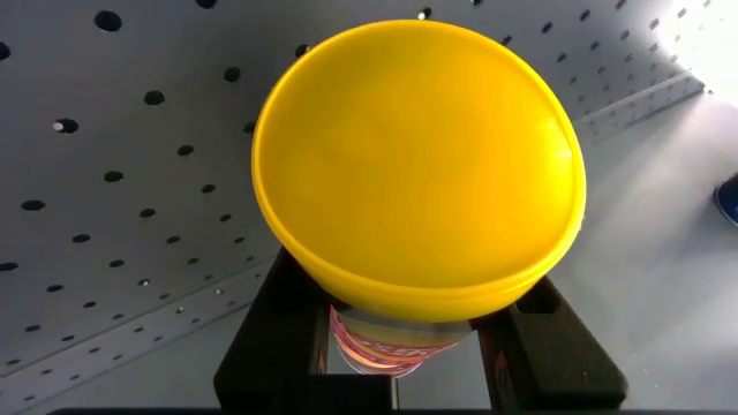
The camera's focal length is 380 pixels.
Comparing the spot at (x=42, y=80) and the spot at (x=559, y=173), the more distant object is the spot at (x=42, y=80).
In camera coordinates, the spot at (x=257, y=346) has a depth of 7.2 cm.
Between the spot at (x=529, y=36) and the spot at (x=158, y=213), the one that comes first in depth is the spot at (x=158, y=213).
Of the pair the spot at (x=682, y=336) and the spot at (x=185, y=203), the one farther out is the spot at (x=682, y=336).
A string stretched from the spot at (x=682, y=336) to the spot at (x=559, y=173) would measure 28.8 cm.
